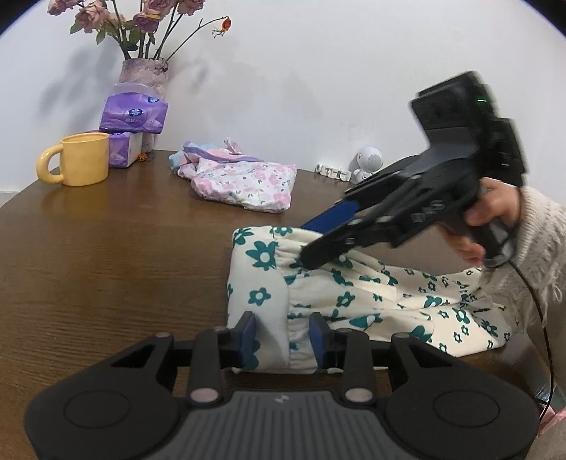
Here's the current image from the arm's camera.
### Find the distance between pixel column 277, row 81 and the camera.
Depth: 61.3 cm.

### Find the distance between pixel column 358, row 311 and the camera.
Depth: 17.8 cm.

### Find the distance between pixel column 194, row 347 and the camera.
Depth: 8.6 cm.

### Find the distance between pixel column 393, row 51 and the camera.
Depth: 60.1 cm.

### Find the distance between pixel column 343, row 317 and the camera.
Depth: 17.3 cm.

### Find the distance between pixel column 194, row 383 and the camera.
Depth: 6.4 cm.

